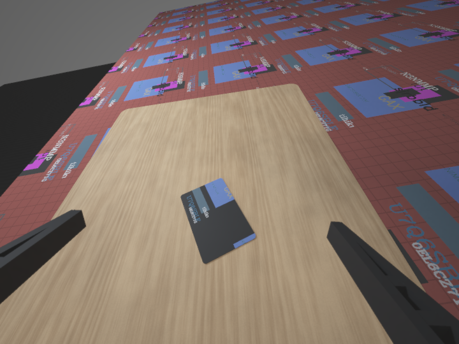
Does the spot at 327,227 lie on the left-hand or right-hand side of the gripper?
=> Right
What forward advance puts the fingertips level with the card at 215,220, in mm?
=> About 99 mm
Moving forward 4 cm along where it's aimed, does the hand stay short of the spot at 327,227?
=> Yes
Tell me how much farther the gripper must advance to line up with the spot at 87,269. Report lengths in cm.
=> About 6.7 cm
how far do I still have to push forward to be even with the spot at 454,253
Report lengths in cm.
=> About 5.4 cm
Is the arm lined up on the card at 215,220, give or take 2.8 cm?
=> No
